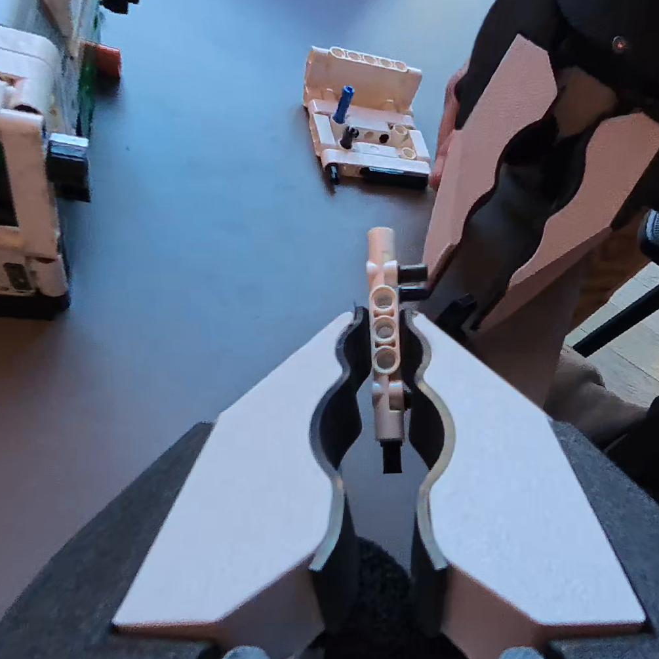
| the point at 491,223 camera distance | 265 mm |
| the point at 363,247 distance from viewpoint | 230 mm |
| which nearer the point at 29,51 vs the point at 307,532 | the point at 307,532 |
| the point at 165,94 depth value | 243 mm |
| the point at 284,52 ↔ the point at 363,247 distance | 121 mm |
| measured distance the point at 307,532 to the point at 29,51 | 135 mm |
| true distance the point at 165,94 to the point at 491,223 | 158 mm |
